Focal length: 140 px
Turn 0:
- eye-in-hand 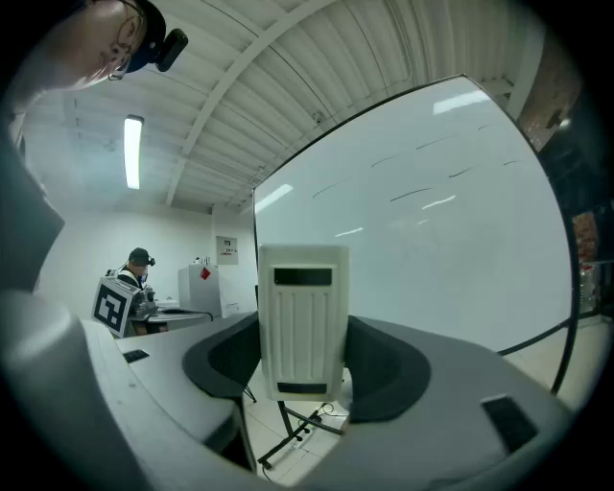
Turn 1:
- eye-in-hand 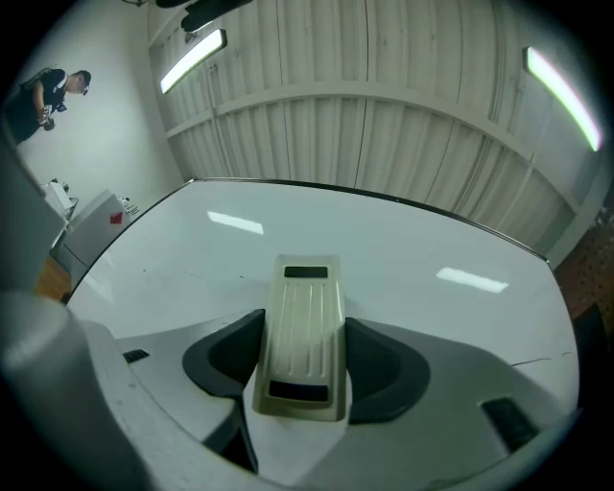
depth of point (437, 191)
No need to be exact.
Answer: 0.98 metres
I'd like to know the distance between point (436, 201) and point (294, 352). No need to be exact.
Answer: 1.59 metres
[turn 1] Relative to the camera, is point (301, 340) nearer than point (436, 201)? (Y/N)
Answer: Y
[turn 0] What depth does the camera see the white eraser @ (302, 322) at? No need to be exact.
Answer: 0.07 metres
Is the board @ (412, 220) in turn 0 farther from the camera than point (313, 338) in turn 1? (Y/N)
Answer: Y
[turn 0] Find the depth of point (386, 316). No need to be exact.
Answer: 0.33 metres
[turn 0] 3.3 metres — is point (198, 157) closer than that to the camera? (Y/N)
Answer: Y
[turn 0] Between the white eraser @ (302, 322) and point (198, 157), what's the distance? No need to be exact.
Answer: 2.30 metres
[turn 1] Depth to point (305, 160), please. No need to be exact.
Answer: 1.28 metres
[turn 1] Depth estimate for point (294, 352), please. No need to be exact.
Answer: 0.07 metres
